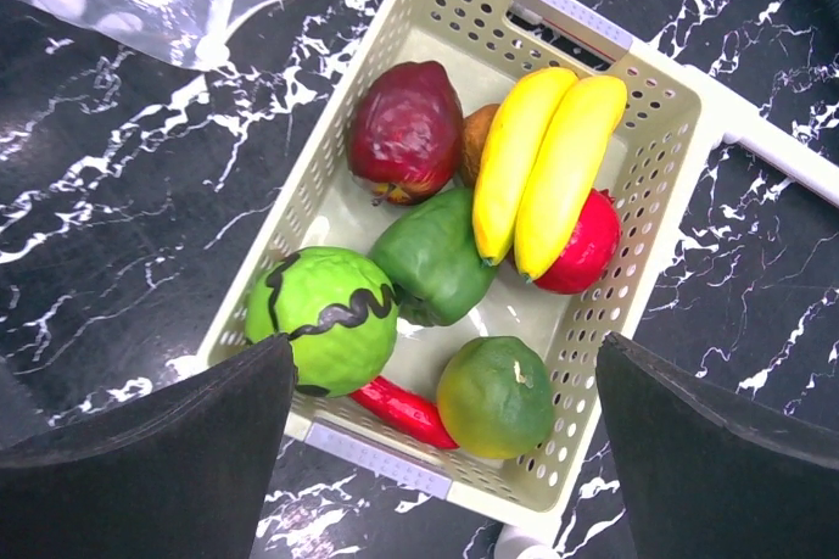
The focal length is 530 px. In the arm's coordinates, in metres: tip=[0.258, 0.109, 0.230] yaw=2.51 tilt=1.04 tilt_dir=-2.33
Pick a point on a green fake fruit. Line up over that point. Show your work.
Green fake fruit: pixel (323, 302)
Going straight down, the gripper lands at: (382, 344)
Offset right in the image ≈ -0.030 m
Offset up in the image ≈ 0.020 m
Image right, in the arm's axes = (cos(yaw), sin(yaw)) = (cos(2.51), sin(2.51)) = (-0.807, 0.590)
Image up, in the arm's axes = (-sin(yaw), cos(yaw)) = (-0.590, -0.807)
Move = offset right · image right + offset up · image up = -0.030 · (-0.807, 0.590) + 0.020 · (-0.590, -0.807) = (0.012, -0.034) m
New position = tip + move = (0.258, 0.109) + (0.012, -0.034) = (0.270, 0.075) m
Distance to move = √(0.012² + (-0.034)²) = 0.036 m
Lined up before moving (within 0.02 m)? 0.036 ≥ 0.02, so no
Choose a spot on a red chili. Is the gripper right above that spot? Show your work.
Red chili: pixel (406, 409)
Going straight down, the gripper lands at: (382, 344)
Offset right in the image ≈ 0.021 m
Offset up in the image ≈ -0.038 m
Image right, in the arm's axes = (cos(yaw), sin(yaw)) = (cos(2.51), sin(2.51)) = (-0.807, 0.590)
Image up, in the arm's axes = (-sin(yaw), cos(yaw)) = (-0.590, -0.807)
Move = offset right · image right + offset up · image up = 0.021 · (-0.807, 0.590) + (-0.038) · (-0.590, -0.807) = (0.005, 0.043) m
New position = tip + move = (0.258, 0.109) + (0.005, 0.043) = (0.263, 0.152) m
Distance to move = √(0.005² + 0.043²) = 0.043 m
Lined up (within 0.02 m)? 0.043 ≥ 0.02, so no
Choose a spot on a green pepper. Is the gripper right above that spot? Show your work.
Green pepper: pixel (423, 251)
Going straight down, the gripper lands at: (382, 344)
Offset right in the image ≈ 0.024 m
Offset up in the image ≈ 0.052 m
Image right, in the arm's axes = (cos(yaw), sin(yaw)) = (cos(2.51), sin(2.51)) = (-0.807, 0.590)
Image up, in the arm's axes = (-sin(yaw), cos(yaw)) = (-0.590, -0.807)
Move = offset right · image right + offset up · image up = 0.024 · (-0.807, 0.590) + 0.052 · (-0.590, -0.807) = (-0.050, -0.028) m
New position = tip + move = (0.258, 0.109) + (-0.050, -0.028) = (0.208, 0.081) m
Distance to move = √((-0.050)² + (-0.028)²) = 0.057 m
Lined up (within 0.02 m)? 0.057 ≥ 0.02, so no
